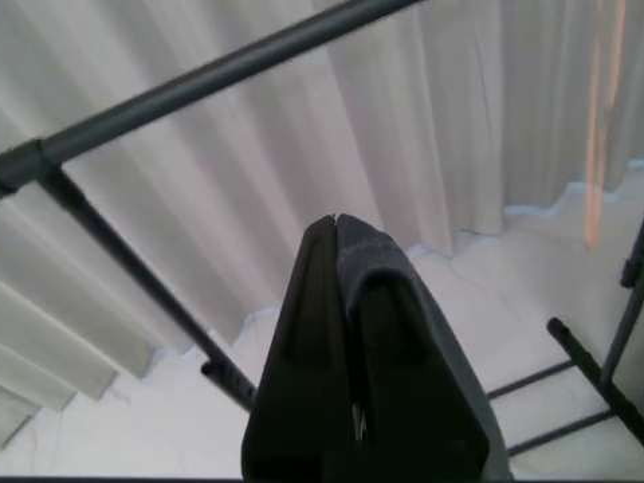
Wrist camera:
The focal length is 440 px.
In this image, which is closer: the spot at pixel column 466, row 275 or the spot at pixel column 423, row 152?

The spot at pixel column 423, row 152

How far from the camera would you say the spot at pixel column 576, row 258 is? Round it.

Approx. 5ft

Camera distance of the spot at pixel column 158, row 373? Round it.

Approx. 5ft

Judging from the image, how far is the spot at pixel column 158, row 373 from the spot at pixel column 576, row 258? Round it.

Approx. 5ft

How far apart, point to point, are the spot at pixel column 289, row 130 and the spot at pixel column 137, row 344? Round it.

Approx. 3ft

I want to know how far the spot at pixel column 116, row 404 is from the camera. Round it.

Approx. 5ft

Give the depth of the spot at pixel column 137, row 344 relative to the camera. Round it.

Approx. 5ft

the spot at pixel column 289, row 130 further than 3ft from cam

Yes

